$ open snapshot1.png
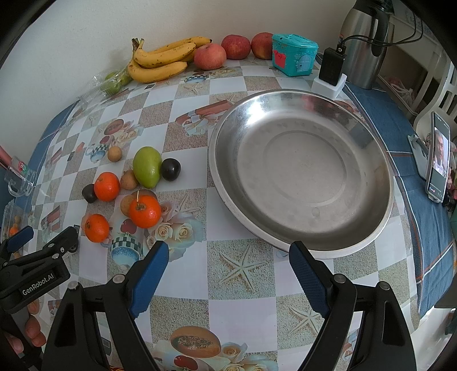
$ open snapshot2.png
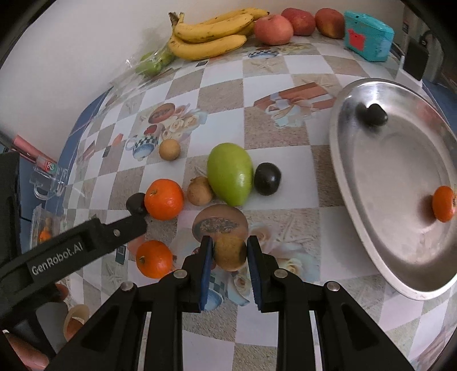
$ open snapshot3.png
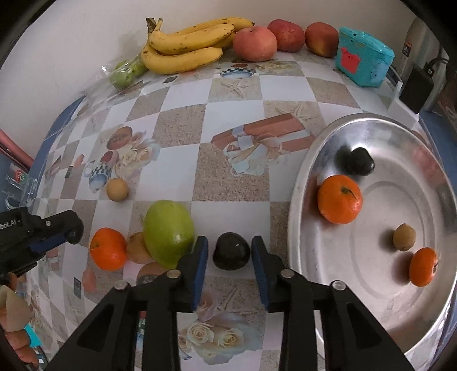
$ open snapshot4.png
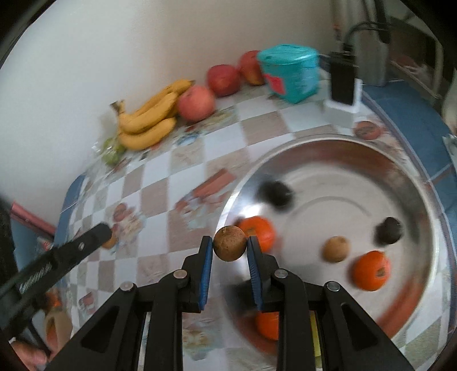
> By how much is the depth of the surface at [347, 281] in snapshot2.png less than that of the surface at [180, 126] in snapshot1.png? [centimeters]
14.5 centimetres
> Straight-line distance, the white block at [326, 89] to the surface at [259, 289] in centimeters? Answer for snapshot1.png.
Around 33.3 centimetres
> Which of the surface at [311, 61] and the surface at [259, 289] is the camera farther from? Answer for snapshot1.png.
The surface at [311, 61]
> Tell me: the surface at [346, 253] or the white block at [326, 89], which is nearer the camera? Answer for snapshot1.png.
The surface at [346, 253]
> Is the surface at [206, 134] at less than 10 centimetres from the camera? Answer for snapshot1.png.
No
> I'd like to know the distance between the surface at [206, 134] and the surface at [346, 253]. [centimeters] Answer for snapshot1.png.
Around 22.5 centimetres
